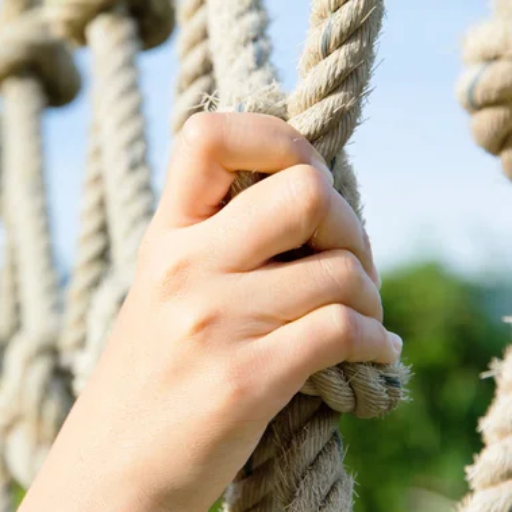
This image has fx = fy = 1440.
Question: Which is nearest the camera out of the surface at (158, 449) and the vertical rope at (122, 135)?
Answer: The surface at (158, 449).

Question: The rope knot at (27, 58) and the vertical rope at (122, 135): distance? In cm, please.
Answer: 13 centimeters.

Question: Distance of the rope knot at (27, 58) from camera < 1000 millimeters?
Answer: Yes.

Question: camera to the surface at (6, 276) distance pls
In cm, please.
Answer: 73 centimeters.

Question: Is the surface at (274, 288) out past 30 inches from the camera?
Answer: No.

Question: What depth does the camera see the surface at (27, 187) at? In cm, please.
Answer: 70 centimeters.

